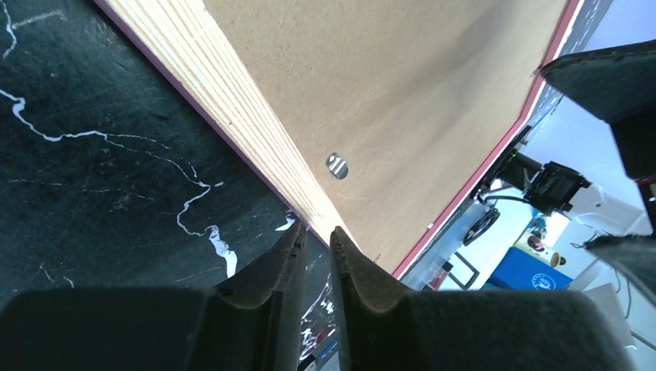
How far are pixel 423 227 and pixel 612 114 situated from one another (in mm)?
246

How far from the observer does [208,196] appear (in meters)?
0.128

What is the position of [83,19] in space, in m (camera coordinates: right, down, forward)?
(-0.051, -0.036, 0.071)

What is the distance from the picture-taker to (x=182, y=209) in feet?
0.400

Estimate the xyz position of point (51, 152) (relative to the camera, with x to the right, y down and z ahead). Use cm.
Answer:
(-6.6, -0.9, 8.1)

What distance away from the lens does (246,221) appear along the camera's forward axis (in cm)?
15.5

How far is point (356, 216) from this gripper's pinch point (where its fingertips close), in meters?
0.076

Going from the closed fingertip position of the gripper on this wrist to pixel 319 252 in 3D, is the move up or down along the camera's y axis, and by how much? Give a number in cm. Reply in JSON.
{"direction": "down", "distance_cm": 2.8}

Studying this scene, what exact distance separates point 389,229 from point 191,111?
9.04 inches

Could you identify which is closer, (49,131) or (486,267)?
(49,131)

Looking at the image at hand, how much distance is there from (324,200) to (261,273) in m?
0.071

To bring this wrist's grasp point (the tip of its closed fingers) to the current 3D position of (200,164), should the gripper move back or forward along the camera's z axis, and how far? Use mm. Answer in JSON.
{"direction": "back", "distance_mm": 33}

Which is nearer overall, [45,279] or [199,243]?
[45,279]

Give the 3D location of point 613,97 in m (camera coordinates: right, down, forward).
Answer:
(0.153, -0.048, 0.173)

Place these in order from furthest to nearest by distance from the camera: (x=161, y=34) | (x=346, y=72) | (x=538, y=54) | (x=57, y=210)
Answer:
(x=538, y=54)
(x=346, y=72)
(x=57, y=210)
(x=161, y=34)

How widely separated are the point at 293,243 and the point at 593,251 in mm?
117

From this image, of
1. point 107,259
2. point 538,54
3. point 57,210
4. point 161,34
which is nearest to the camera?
point 161,34

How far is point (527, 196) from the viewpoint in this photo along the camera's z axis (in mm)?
612

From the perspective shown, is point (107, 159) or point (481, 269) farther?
point (481, 269)

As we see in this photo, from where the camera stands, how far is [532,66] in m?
0.350

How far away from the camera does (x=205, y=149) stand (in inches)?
4.51

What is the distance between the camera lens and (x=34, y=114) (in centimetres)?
7.4

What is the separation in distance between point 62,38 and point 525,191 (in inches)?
27.79

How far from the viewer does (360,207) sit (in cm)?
21.8

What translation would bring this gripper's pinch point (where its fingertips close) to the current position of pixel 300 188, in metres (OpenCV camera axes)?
(-0.006, -0.018, -0.016)

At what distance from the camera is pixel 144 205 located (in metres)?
0.109
